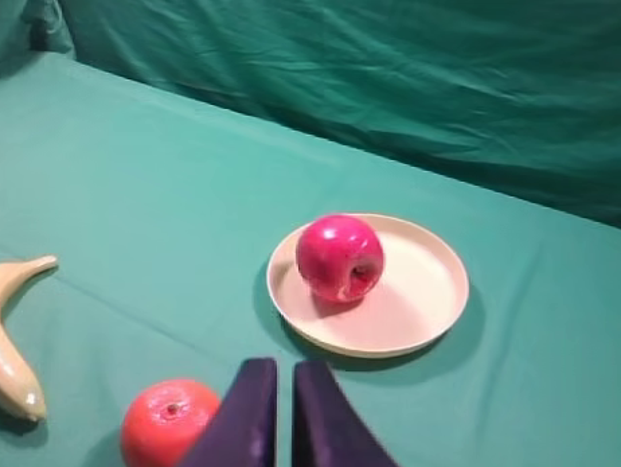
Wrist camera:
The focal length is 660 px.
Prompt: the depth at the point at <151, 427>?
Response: Close to 46 cm.

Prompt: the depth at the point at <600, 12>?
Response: Close to 64 cm.

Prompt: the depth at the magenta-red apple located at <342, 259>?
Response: Close to 57 cm.

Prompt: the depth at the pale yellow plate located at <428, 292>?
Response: Close to 64 cm.

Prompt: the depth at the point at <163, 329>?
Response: Close to 60 cm.

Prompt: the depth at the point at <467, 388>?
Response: Close to 56 cm.

